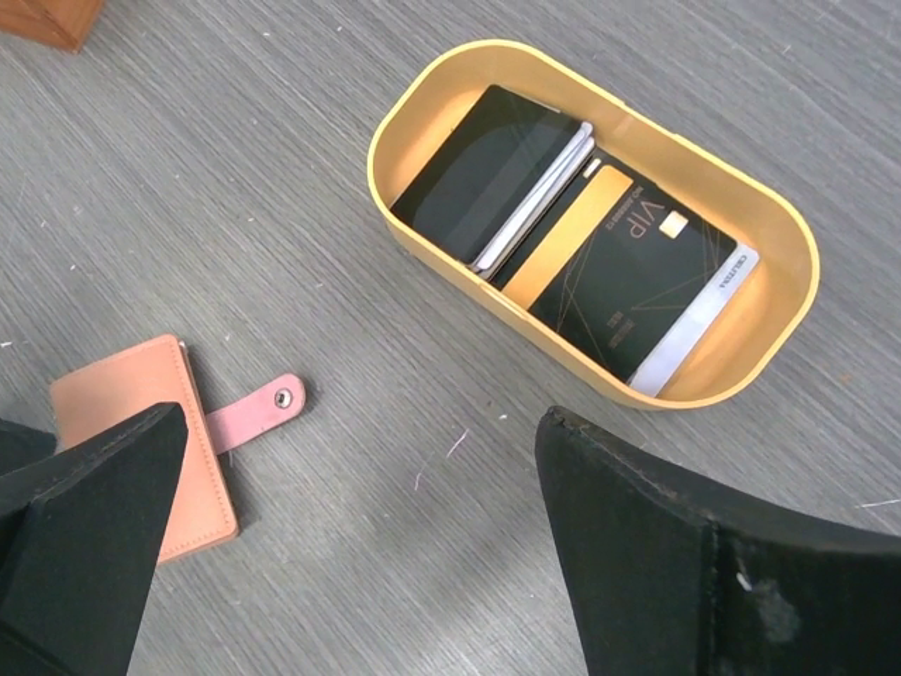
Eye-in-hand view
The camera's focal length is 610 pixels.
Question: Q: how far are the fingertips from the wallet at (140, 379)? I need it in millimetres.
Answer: approx. 189 millimetres

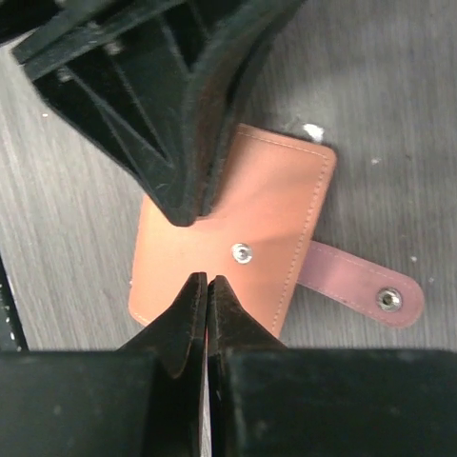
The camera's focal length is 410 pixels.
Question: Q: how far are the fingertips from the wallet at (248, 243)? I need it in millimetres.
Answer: approx. 34 millimetres

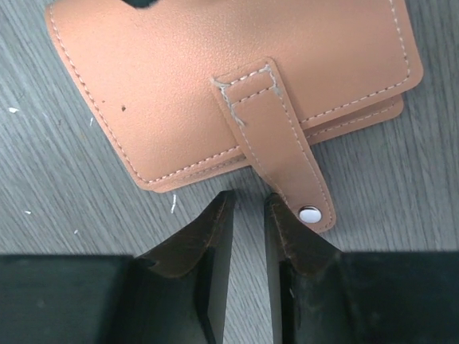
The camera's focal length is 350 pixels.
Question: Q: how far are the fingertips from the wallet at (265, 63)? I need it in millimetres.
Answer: approx. 65 millimetres

